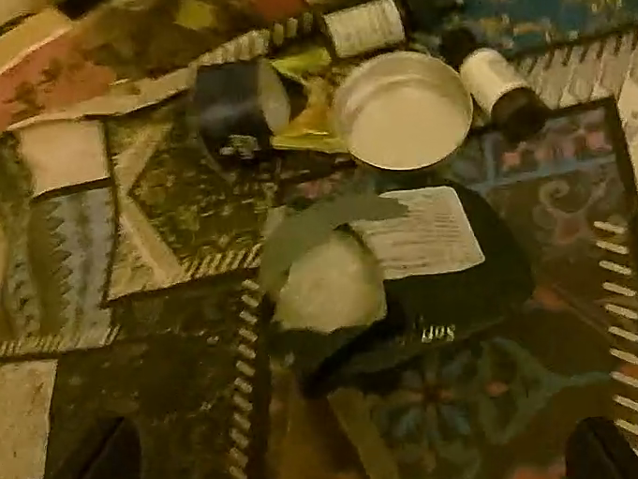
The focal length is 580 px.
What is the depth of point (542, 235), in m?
0.255
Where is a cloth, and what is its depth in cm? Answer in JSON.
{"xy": [460, 402], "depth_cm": 24.8}
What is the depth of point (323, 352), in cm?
20.9
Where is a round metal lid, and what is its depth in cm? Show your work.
Location: (403, 111)
Opposite edges: (332, 111), (472, 111)
Apparent span = 472 - 332 = 140 px
Actual span ≈ 7.5 cm
Distance = focal length · actual span / apparent span = 580 · 7.5 / 140 = 31.1 cm
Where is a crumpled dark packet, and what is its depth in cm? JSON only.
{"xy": [398, 291], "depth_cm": 21.7}
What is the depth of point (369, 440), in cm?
26.4
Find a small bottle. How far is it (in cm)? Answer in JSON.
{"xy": [501, 88], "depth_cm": 26.9}
